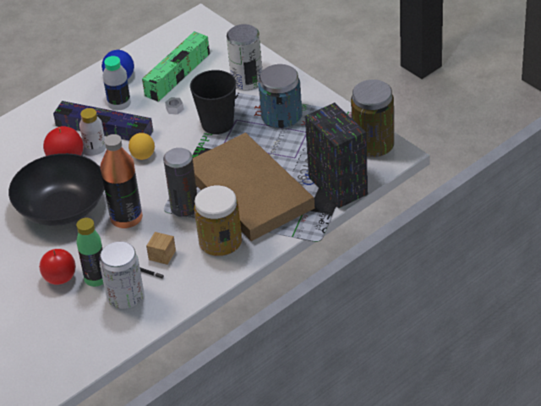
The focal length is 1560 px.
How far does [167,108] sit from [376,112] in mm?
452

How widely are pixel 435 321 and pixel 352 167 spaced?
1.394ft

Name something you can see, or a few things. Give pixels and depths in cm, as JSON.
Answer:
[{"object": "jar", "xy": [121, 275], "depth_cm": 267.7}, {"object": "box", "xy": [176, 66], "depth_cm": 315.0}]

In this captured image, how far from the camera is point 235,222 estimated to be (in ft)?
9.117

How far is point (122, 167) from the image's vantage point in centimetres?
279.4

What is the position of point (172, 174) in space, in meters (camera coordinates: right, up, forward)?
(-0.178, 0.051, 2.819)

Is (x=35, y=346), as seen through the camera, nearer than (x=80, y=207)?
Yes

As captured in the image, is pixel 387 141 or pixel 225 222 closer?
pixel 225 222

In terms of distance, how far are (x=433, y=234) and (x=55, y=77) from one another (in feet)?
7.538

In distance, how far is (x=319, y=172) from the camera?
2.898 m

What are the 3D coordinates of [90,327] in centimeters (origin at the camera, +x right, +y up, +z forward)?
(-31.4, -21.7, 271.6)

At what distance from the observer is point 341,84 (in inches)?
171.78

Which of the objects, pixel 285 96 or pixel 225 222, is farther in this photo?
pixel 285 96

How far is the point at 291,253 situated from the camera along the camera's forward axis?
283.2 cm

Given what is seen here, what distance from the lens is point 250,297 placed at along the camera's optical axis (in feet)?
12.477

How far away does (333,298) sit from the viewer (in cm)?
227.2

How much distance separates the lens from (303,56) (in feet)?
14.642

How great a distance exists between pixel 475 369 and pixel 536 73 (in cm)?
171.8
